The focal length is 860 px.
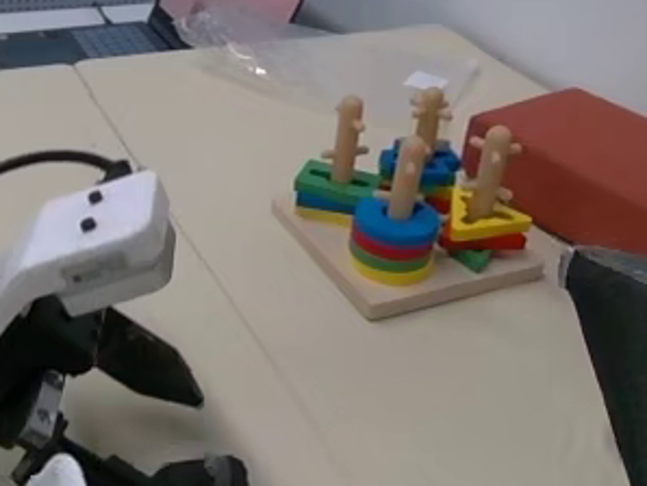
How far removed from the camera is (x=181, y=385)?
385mm

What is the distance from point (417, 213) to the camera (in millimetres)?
503

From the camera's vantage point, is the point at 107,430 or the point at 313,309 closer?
the point at 107,430

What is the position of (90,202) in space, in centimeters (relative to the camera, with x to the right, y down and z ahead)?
(-8.1, -1.4, 28.9)

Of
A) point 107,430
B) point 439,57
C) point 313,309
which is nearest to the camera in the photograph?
point 107,430

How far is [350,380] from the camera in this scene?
442 millimetres

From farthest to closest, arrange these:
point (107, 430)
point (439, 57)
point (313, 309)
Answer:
point (439, 57)
point (313, 309)
point (107, 430)

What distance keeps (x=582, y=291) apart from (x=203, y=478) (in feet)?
0.904

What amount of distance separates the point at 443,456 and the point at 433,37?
0.592 meters

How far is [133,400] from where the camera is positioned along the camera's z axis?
401 millimetres

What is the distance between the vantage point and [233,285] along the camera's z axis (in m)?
0.494

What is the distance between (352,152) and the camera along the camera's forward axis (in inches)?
21.14

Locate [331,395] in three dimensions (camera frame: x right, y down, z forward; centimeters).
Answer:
(0.3, 7.5, 42.9)

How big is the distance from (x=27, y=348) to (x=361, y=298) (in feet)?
0.765

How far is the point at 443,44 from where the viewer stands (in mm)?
889

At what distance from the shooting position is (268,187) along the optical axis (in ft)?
1.961

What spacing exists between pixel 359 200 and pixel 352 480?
20.3 cm

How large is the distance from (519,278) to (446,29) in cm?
47.3

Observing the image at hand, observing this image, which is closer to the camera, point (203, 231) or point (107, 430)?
point (107, 430)

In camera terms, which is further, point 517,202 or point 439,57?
point 439,57

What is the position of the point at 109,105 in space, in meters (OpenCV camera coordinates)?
(-0.174, -0.112, 0.679)

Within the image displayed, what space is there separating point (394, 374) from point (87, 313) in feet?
0.617

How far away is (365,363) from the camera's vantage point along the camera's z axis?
454 mm
